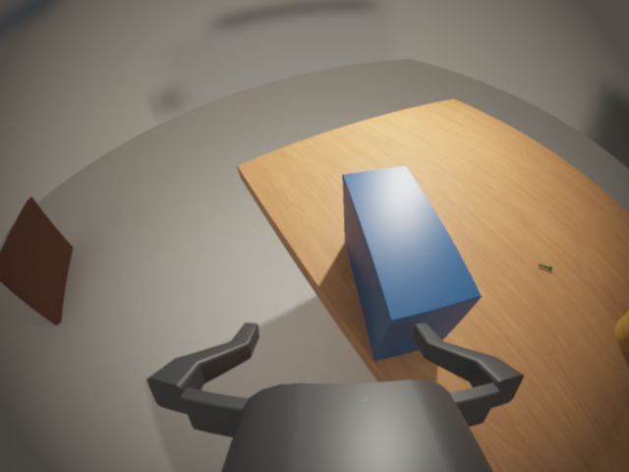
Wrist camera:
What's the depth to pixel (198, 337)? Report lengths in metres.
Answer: 1.066
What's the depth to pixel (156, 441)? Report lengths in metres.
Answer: 0.722
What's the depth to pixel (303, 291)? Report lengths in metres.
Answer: 1.189
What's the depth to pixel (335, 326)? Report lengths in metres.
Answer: 1.055
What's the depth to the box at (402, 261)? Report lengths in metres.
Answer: 0.162
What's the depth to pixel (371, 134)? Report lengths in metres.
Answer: 0.477
